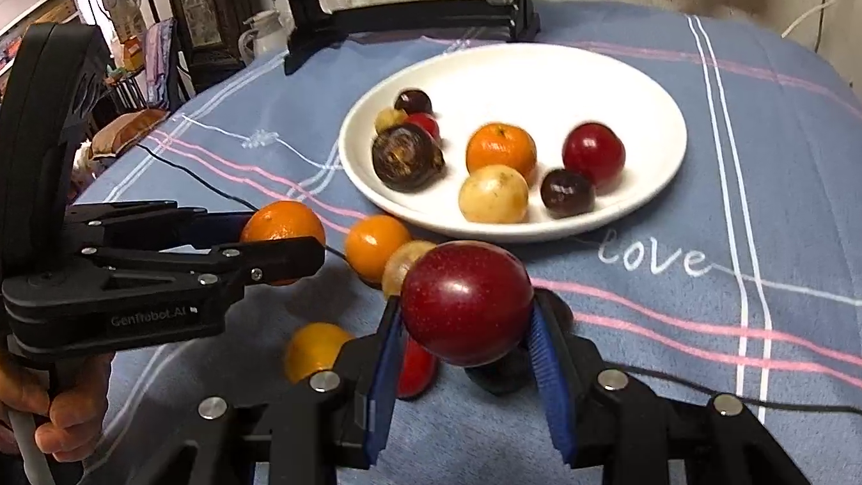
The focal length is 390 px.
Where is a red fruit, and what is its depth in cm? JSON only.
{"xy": [467, 295], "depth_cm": 10.6}
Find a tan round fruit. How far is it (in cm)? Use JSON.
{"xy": [495, 194], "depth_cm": 20.1}
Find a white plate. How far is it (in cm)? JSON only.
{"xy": [541, 87], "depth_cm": 34.2}
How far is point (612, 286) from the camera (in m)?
0.188
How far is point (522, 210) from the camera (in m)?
0.205
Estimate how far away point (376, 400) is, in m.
0.077
